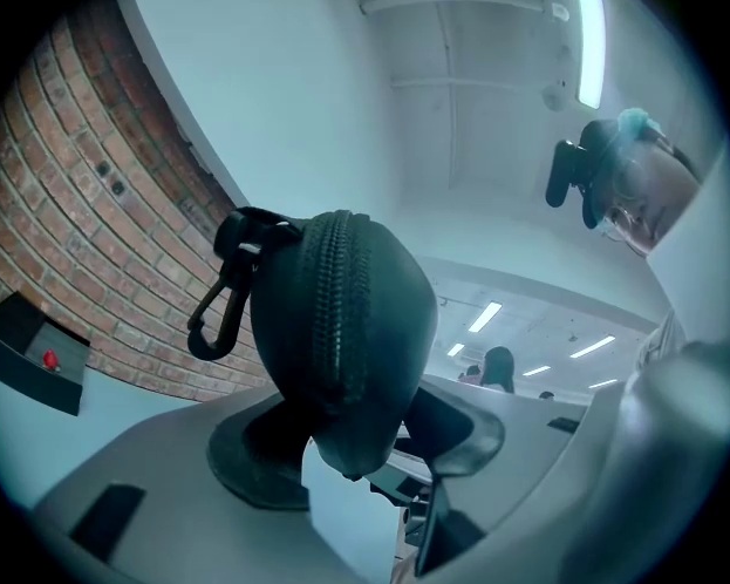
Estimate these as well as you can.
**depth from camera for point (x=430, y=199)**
about 1721 millimetres

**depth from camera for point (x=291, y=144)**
about 495 millimetres

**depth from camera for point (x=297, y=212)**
about 621 millimetres

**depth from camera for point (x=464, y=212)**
about 1509 millimetres

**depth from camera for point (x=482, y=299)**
about 2397 millimetres

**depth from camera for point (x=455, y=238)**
about 1366 millimetres

